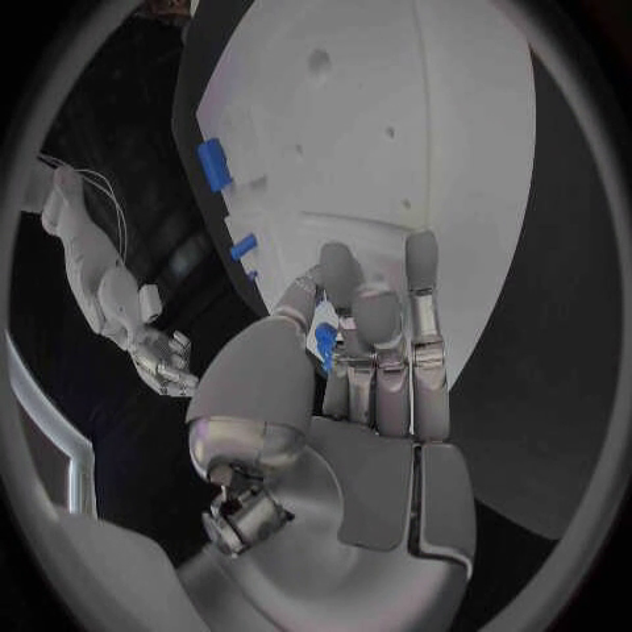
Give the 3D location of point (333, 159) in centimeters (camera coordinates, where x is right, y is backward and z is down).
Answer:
(1.0, -10.1, -8.3)

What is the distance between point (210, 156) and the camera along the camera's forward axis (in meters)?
0.169

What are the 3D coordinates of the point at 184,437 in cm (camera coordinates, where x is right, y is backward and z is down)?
(-66.4, -66.3, 48.1)

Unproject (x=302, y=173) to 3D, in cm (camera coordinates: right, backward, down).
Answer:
(-1.3, -12.3, -9.0)

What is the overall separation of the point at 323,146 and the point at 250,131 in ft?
0.304

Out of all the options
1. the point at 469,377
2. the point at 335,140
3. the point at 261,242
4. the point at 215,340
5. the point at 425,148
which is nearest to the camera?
the point at 425,148

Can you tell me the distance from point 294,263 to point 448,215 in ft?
0.518

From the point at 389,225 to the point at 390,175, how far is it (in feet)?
0.090

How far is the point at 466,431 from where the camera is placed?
0.147 meters

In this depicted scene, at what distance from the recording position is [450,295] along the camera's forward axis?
10.0cm

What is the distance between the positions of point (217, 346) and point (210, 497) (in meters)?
0.697

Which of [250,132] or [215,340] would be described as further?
[215,340]

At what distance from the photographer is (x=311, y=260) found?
176mm

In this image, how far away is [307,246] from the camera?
0.559 feet

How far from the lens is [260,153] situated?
0.459 feet

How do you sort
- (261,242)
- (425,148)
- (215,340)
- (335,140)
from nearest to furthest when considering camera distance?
(425,148) → (335,140) → (261,242) → (215,340)

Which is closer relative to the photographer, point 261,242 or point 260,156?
point 260,156

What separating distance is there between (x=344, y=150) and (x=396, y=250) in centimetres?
6.2

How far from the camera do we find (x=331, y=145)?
0.314 ft

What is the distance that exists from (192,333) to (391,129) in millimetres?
1451

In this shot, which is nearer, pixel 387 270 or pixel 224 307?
pixel 387 270

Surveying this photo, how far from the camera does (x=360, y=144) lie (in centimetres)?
8.4

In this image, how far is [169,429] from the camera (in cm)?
68.9
